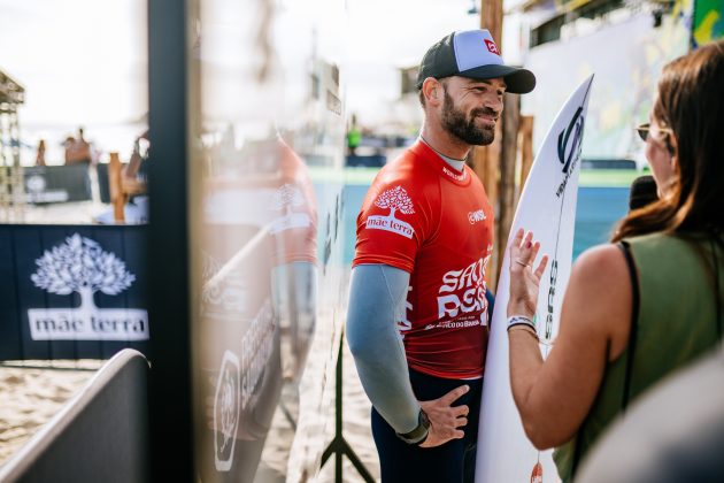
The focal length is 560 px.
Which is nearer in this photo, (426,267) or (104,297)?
(426,267)

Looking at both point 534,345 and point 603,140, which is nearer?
point 534,345

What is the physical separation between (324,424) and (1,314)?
287cm

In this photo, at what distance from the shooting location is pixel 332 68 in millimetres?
1808

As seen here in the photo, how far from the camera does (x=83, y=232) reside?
3.85 meters

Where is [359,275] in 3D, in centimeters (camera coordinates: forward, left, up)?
(148, 1, -9)

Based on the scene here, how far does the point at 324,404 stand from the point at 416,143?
1022 mm

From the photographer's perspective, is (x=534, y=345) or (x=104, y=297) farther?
(x=104, y=297)

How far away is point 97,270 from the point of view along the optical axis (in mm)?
3900

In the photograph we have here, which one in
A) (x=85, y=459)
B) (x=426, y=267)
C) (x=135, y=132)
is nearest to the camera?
(x=135, y=132)

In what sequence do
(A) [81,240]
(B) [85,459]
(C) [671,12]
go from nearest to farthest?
1. (B) [85,459]
2. (A) [81,240]
3. (C) [671,12]

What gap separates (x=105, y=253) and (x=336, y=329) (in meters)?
2.32

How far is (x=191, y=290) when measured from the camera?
0.45 meters

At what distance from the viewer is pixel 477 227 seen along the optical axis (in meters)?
1.73

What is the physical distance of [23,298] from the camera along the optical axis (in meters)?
3.85

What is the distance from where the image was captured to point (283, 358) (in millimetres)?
1059

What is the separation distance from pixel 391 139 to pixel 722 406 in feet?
86.3

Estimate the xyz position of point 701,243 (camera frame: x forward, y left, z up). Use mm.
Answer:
(911, -549, -3)

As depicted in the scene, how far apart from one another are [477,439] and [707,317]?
1.11 meters

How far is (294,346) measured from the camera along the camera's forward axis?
116cm

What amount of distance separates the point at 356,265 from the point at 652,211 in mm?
745

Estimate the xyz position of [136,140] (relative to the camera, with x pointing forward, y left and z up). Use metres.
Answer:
(0.53, 0.21, 0.09)

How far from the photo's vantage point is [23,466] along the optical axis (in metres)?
0.67
